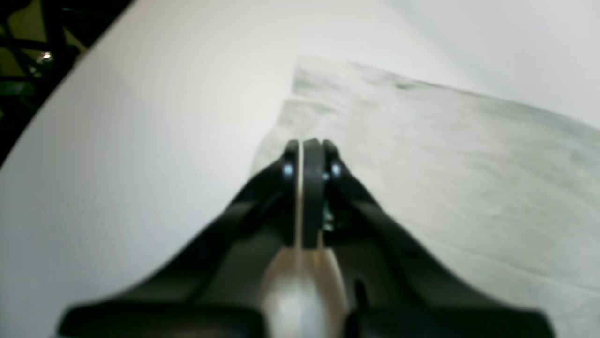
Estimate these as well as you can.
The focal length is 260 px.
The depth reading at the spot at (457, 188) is 14.8 centimetres.
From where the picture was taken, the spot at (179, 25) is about 24.7 centimetres away.
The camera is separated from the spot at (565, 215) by 13.4 centimetres.
